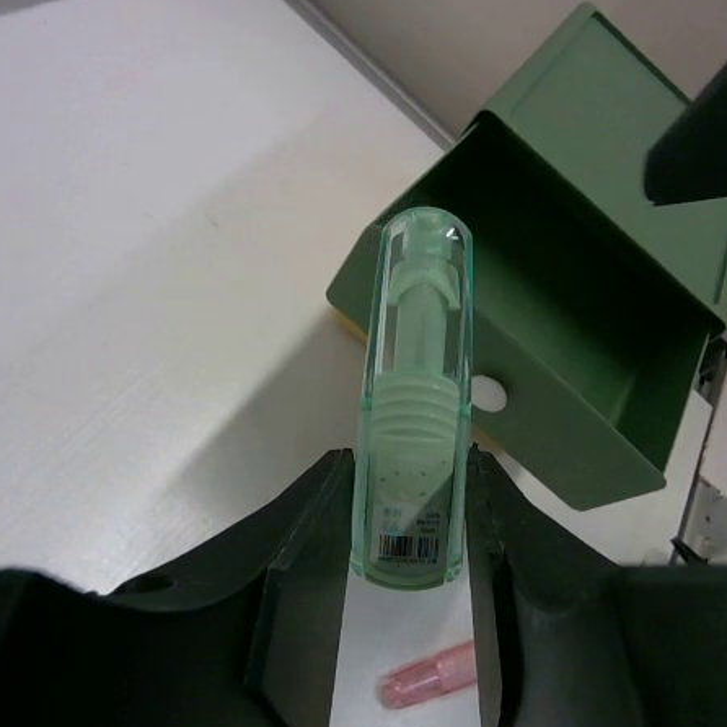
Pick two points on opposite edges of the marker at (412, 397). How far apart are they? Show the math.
Real span: about 2.5 cm
Opposite edges: (362, 394), (471, 401)
Span in the image = sqrt((471 - 362)^2 + (401 - 394)^2) = 109 px
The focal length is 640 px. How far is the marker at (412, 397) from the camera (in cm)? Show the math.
Distance = focal length * real span / span in the image = 640 * 2.5 / 109 = 14.7 cm
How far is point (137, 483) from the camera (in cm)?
38.0
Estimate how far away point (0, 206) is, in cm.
41.0
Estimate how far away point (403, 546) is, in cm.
13.5
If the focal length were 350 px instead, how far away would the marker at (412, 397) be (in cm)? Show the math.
Distance = focal length * real span / span in the image = 350 * 2.5 / 109 = 8.0 cm
